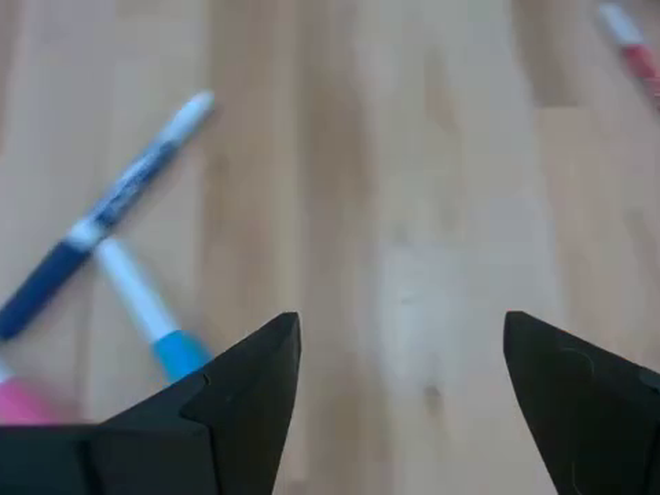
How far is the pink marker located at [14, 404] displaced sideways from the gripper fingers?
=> 140 millimeters left
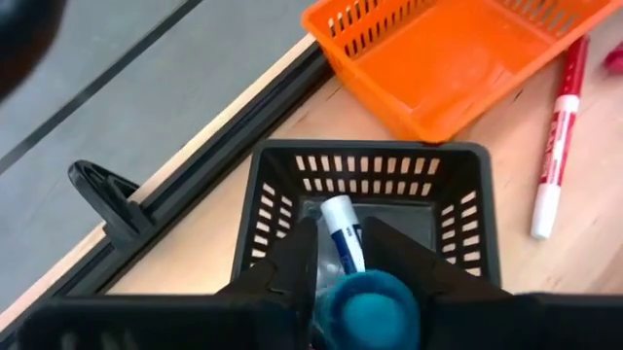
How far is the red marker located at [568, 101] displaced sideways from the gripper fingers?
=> 142 millimeters right
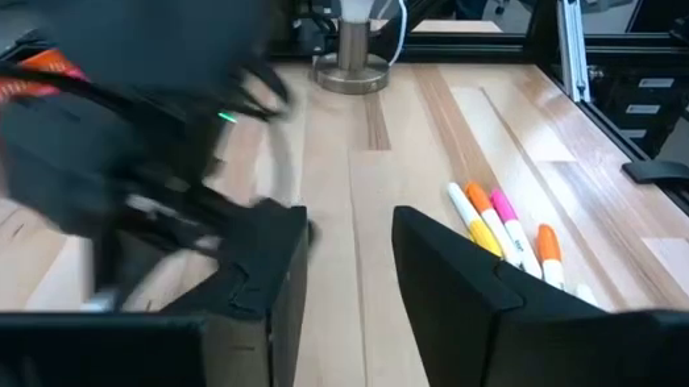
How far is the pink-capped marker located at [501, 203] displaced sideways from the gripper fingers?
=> 139 millimeters right
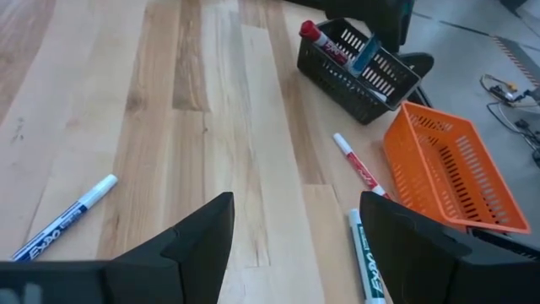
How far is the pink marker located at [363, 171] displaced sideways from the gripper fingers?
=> 95 millimeters right
